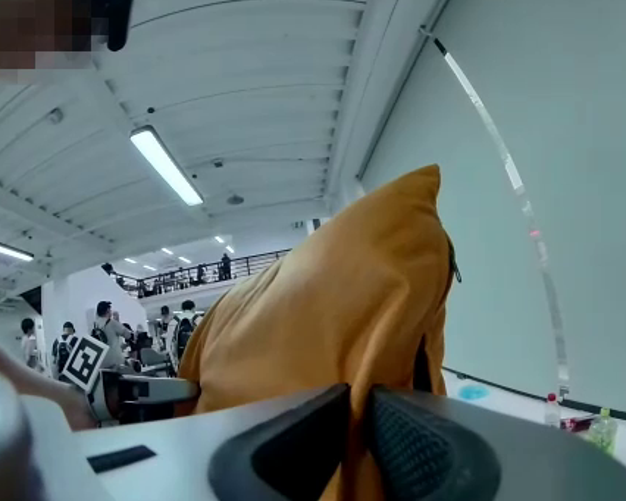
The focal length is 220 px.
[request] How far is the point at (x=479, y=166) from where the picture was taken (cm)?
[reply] 84.3 centimetres
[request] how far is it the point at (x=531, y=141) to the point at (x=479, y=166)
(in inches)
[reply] 11.6 inches
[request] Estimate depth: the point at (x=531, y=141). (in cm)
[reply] 55.0 centimetres
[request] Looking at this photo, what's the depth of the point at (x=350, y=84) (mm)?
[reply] 1578 millimetres
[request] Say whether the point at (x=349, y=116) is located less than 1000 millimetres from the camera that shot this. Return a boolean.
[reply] False
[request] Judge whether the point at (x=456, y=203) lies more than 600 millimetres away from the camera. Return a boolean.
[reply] True
